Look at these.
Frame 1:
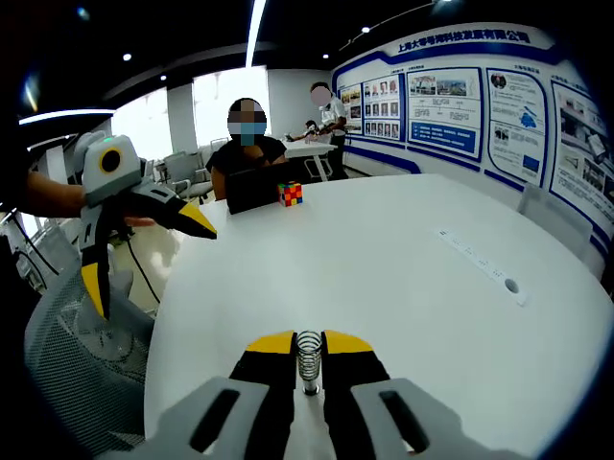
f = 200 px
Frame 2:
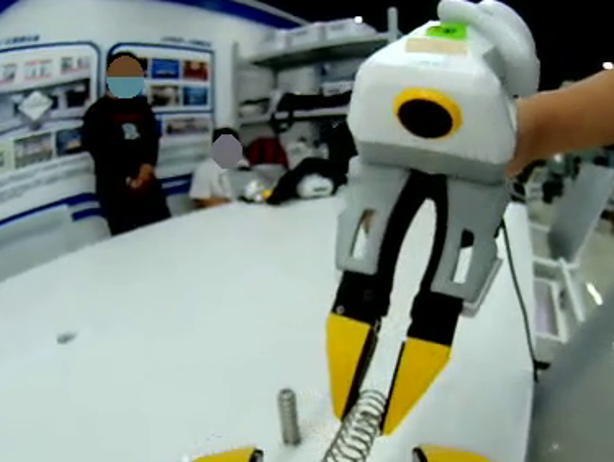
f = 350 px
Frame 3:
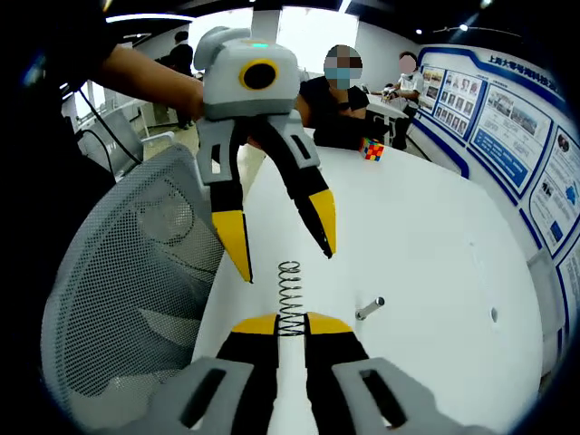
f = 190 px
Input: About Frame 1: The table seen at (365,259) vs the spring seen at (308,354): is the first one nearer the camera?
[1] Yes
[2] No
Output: [2] No
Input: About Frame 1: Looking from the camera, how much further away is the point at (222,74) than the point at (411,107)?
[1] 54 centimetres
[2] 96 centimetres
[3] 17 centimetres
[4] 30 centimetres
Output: [2] 96 centimetres
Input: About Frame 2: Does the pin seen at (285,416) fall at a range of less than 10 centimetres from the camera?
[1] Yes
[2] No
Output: [2] No
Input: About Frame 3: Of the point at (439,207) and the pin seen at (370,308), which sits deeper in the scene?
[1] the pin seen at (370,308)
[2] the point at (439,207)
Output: [2] the point at (439,207)
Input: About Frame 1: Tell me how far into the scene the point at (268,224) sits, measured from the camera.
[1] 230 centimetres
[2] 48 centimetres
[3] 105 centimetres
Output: [2] 48 centimetres
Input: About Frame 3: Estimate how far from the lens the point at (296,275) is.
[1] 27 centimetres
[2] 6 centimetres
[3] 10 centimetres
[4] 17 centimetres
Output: [1] 27 centimetres
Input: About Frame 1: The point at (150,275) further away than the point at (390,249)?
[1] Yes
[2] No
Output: [1] Yes
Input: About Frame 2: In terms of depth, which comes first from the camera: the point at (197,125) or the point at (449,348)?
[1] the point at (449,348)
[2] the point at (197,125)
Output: [1] the point at (449,348)
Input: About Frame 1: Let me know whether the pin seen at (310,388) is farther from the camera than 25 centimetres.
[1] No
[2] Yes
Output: [1] No
